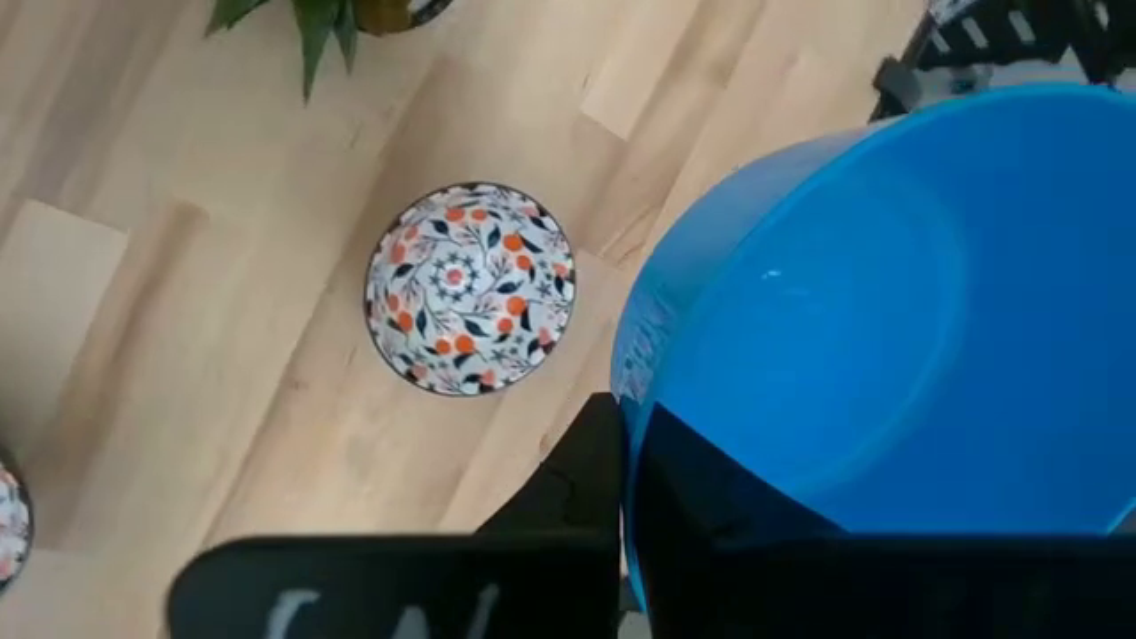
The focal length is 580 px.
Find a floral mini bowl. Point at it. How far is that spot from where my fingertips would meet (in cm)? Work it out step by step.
Where the fingertips would meet: pixel (625, 425), depth ≈ 11.0 cm
Floral mini bowl: pixel (471, 274), depth ≈ 36.3 cm
Ahead = object depth - fingertip depth = 36.3 - 11.0 = 25.3 cm
Right of the fingertips ≈ -7.4 cm
Down from the fingertips ≈ -5.1 cm
Total distance = √(ahead² + right² + down²) = √(25.3² + (-7.4)² + (-5.1)²) = 26.8 cm
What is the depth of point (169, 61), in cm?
27.6
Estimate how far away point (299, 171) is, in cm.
31.3
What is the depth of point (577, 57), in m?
0.365
